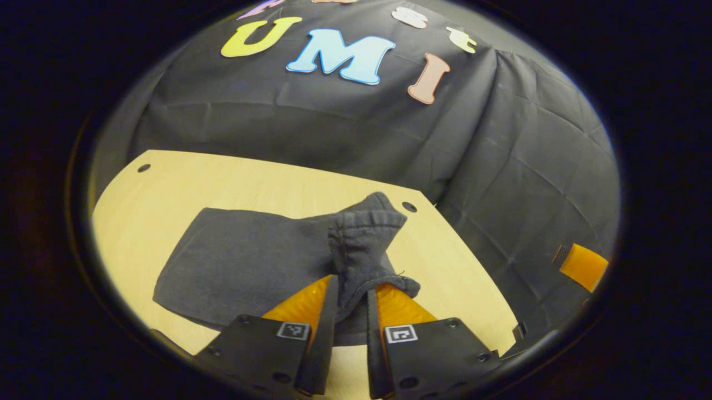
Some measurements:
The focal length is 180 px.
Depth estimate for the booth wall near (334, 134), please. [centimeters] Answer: 57.9 cm.
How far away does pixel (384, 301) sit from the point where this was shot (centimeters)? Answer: 9.5 cm.
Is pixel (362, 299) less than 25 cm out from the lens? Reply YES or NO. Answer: YES.
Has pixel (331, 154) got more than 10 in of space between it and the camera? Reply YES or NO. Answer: YES.
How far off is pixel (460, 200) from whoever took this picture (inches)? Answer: 28.3 in.
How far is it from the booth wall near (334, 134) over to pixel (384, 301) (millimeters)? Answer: 602 mm.
